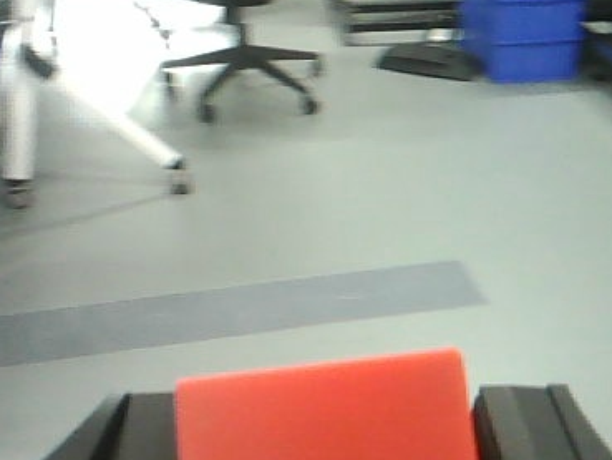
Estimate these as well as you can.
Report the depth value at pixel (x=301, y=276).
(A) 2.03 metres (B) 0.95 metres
(A)
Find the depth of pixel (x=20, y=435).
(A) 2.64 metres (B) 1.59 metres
(B)
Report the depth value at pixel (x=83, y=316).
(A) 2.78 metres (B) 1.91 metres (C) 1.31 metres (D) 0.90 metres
(B)
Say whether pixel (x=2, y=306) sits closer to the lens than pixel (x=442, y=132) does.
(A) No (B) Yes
(B)
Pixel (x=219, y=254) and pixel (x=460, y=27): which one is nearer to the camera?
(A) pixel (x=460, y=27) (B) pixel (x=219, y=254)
(B)
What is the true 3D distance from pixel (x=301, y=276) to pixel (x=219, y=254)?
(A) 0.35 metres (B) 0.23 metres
(B)
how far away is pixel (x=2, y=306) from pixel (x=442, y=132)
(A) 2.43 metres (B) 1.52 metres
(B)
